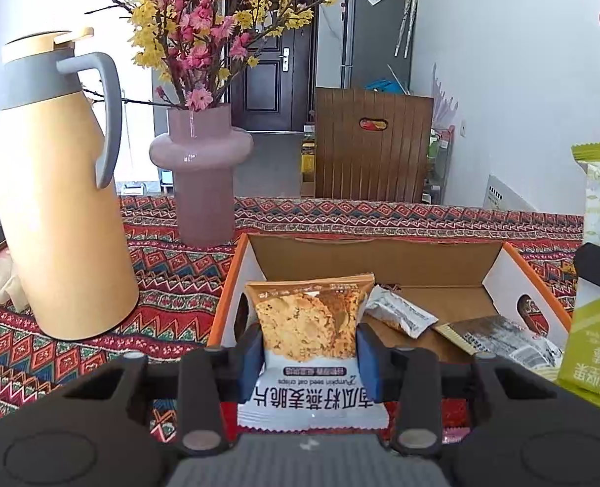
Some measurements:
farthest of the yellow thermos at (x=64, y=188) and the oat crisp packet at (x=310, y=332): yellow thermos
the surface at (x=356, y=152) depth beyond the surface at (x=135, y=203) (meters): 0.509
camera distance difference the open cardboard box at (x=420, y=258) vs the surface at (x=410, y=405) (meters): 0.359
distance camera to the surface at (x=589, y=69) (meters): 0.776
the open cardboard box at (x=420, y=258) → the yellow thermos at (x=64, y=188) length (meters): 0.393
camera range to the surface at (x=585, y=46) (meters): 0.766
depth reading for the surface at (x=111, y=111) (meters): 0.270
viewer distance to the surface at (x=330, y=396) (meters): 0.125
